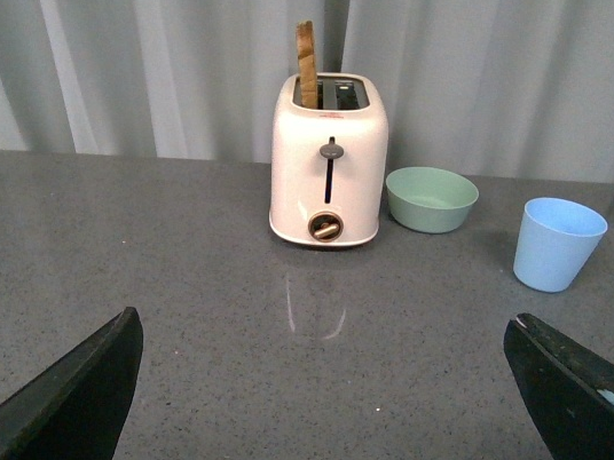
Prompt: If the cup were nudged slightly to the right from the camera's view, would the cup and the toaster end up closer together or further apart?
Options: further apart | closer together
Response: further apart

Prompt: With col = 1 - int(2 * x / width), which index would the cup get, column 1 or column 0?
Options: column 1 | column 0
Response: column 0

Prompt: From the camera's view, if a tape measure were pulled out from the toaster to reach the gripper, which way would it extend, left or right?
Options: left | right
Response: left

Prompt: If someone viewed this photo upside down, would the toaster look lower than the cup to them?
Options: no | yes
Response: yes

